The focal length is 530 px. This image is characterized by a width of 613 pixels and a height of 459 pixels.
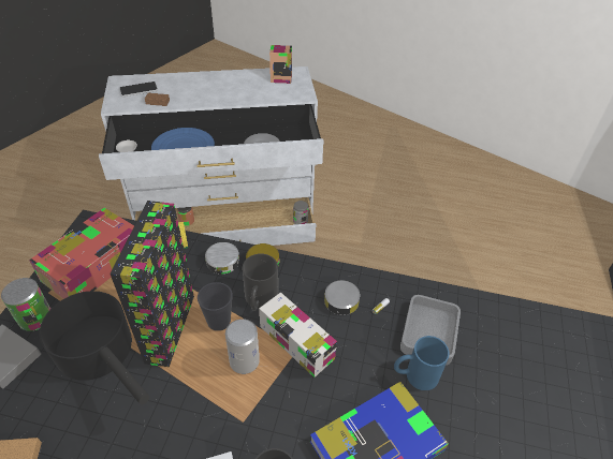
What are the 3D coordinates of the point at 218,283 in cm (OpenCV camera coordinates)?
(-20.0, 12.4, 121.4)

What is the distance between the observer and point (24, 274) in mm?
2516

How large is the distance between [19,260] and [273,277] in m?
1.87

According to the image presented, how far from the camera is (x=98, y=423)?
3.566 feet

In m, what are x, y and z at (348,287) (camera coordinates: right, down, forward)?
(0.102, 0.143, 1.294)

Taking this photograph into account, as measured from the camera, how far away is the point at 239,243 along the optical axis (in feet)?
4.70

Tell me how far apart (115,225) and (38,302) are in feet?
0.86

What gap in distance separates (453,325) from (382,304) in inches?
6.87

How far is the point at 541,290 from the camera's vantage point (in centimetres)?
251.8

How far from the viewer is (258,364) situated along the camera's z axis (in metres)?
1.18

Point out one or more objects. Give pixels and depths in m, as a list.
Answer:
- pot (85, 335): 1.222 m
- box (83, 254): 1.283 m

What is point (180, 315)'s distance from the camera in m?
1.22

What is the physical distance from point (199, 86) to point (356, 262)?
110.7 cm

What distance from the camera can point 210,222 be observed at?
9.039 ft

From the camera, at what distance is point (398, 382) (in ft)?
3.81
